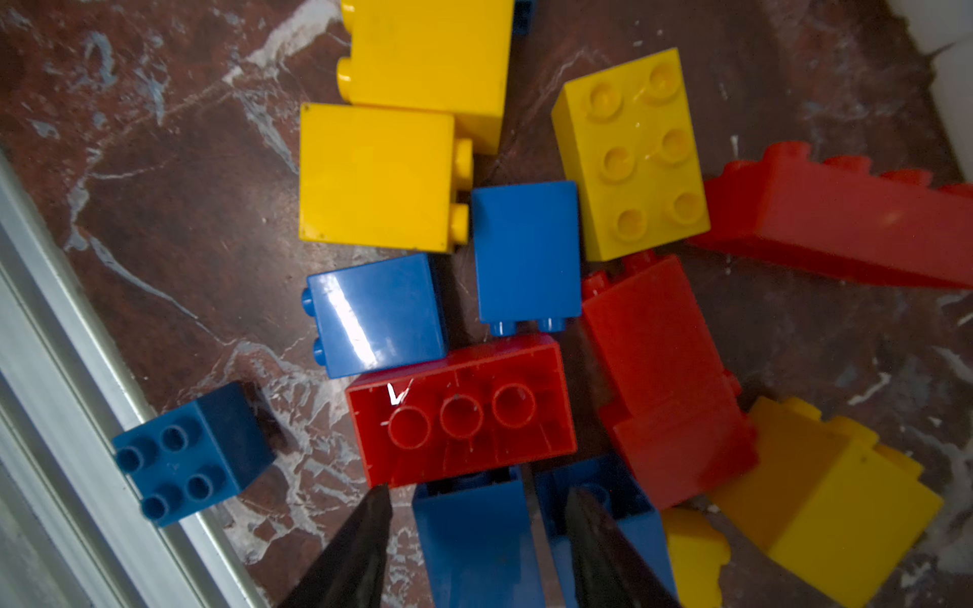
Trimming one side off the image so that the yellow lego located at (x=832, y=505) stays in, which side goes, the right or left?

Left

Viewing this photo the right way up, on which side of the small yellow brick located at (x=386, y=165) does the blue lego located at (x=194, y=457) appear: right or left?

Left

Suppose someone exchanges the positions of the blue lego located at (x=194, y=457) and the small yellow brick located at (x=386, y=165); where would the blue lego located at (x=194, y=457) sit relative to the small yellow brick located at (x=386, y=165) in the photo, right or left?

Right

